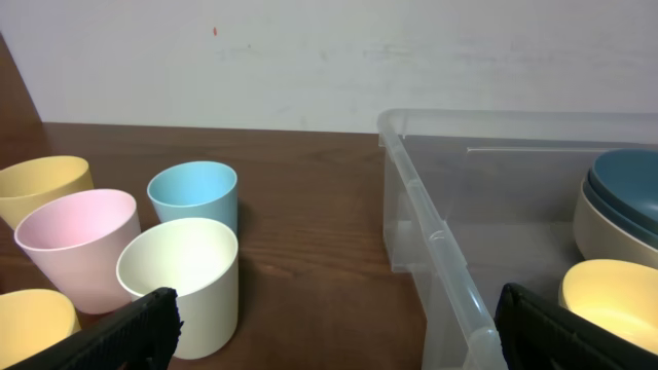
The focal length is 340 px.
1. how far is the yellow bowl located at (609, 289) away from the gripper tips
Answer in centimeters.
27.3 centimeters
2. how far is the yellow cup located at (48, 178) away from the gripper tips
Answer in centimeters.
36.5 centimeters
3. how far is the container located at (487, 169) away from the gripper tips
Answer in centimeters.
31.3 centimeters
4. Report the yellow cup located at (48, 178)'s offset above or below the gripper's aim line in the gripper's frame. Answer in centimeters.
6.5 centimeters down
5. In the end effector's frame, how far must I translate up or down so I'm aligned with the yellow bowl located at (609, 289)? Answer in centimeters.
11.2 centimeters down
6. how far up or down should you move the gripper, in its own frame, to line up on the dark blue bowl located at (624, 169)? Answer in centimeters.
6.6 centimeters down
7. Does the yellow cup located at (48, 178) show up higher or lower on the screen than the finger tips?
higher
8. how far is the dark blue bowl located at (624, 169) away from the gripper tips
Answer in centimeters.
40.5 centimeters
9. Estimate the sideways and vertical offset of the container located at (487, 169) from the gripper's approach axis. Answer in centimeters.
16.7 centimeters right, 6.8 centimeters down
